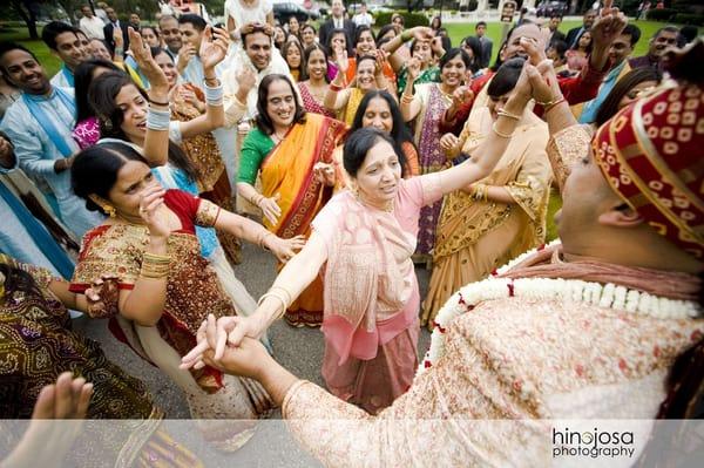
Compare the person in peach sari @ (369,266) with the white flower garland: which one is closer to the camera?
Looking at the person in peach sari @ (369,266) and the white flower garland, what sits nearer the lens is the white flower garland.
Please tell me whether the woman in orange sari @ (289,175) or the spot at (574,149) is farther from the camera.
When the woman in orange sari @ (289,175) and the spot at (574,149) are compared by camera distance, the farther is the woman in orange sari @ (289,175).
Can you see whether the spot at (652,326) or the beige sari with gold border @ (489,219) is farther from the camera?
Of the spot at (652,326) and the beige sari with gold border @ (489,219), the one with the larger depth is the beige sari with gold border @ (489,219).
How far off is the spot at (127,221) from whoever took this picture?
The distance between the lens and the spot at (127,221) is 1.35 meters.
Tell me the distance from the viewpoint to the spot at (677,208).
The z-distance from the camera to the spot at (677,208) is 0.69 meters.
